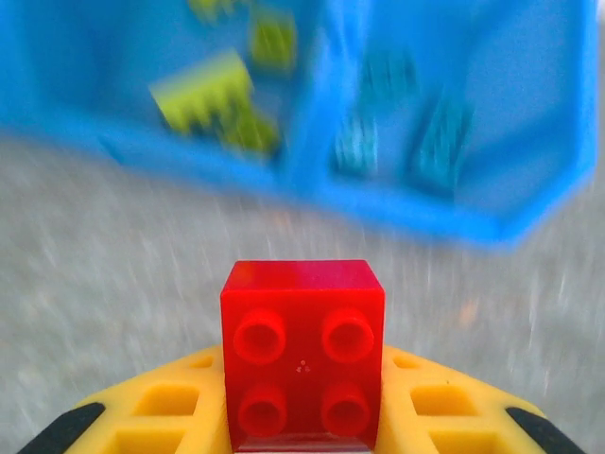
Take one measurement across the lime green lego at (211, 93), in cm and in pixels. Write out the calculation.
Real size ≈ 6.3 cm
Endpoints: (164, 115), (249, 76)
Apparent size = √((249 - 164)² + (115 - 76)²) = 94 px
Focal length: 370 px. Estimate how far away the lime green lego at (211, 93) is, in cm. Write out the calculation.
Distance from the camera = focal length · real size / apparent size = 370 · 6.3 / 94 = 24.8 cm
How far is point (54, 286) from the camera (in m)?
0.24
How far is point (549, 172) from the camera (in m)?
0.22
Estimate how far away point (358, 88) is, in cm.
28.2
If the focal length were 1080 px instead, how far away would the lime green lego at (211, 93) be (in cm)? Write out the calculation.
Distance from the camera = focal length · real size / apparent size = 1080 · 6.3 / 94 = 72.4 cm
